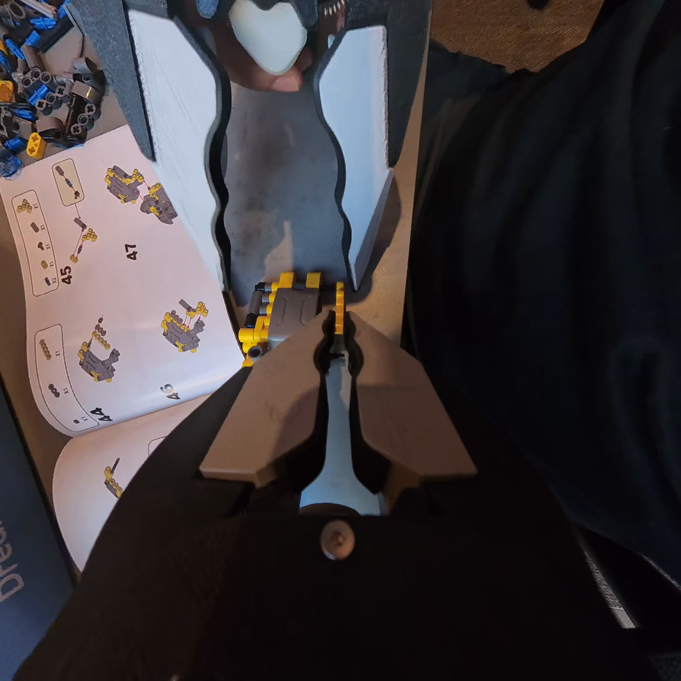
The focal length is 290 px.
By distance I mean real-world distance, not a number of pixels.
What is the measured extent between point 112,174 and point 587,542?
19.48 inches

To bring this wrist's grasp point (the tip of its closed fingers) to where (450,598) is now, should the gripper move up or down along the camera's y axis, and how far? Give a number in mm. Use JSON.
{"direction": "down", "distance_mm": 54}

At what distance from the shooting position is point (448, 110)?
0.815ft

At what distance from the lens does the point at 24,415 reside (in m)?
0.188

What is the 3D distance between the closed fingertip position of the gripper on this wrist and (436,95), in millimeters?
238

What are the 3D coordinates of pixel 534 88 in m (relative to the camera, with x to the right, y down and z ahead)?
(0.114, -0.149, 0.169)

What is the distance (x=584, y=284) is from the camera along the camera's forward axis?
0.122 m

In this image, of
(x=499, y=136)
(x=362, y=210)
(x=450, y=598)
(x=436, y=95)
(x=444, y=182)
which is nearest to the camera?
(x=450, y=598)

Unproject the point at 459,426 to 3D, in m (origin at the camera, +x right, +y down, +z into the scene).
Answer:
(0.031, 0.023, 0.075)

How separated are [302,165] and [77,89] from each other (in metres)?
0.151

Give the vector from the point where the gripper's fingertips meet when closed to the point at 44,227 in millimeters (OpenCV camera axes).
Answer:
(-194, -60, 36)

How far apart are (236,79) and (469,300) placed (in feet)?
0.532

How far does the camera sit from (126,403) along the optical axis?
17.4 cm

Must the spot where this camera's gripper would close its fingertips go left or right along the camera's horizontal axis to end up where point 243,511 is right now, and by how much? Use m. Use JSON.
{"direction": "left", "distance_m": 0.020}

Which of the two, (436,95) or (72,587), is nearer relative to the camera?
(72,587)

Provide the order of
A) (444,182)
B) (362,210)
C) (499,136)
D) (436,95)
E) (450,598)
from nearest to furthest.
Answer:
1. (450,598)
2. (362,210)
3. (499,136)
4. (444,182)
5. (436,95)

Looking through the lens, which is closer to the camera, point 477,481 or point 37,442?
point 477,481

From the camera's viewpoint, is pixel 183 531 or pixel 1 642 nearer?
pixel 183 531

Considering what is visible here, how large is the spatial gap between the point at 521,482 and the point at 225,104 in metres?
0.151

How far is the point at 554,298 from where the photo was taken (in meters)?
0.132

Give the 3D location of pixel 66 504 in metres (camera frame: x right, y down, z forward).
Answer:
(-0.156, 0.094, 0.163)

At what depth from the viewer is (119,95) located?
0.322 ft

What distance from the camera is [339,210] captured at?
13.1cm

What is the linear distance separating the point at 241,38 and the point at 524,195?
14.3 cm

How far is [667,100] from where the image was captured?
0.106 metres

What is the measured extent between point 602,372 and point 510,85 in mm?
243

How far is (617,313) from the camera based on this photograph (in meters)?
0.113
